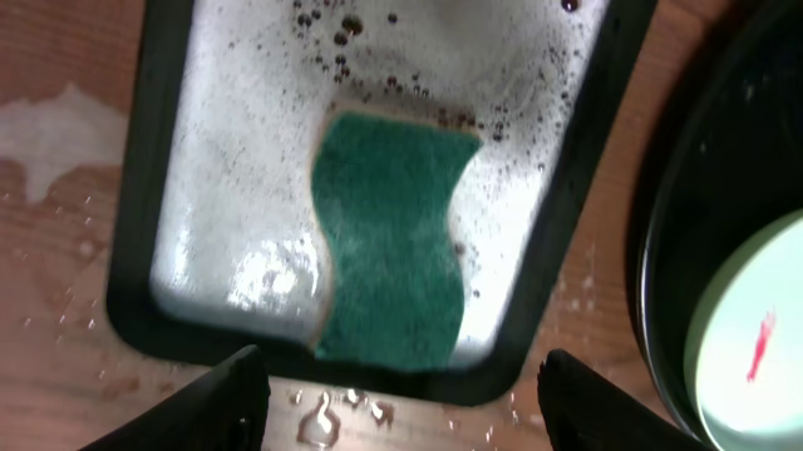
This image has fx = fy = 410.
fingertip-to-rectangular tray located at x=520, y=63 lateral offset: 5.5cm right
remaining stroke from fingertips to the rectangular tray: 13.5cm
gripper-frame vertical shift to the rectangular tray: 5.7cm up
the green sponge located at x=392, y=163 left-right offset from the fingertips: 0.5cm left
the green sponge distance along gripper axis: 9.8cm
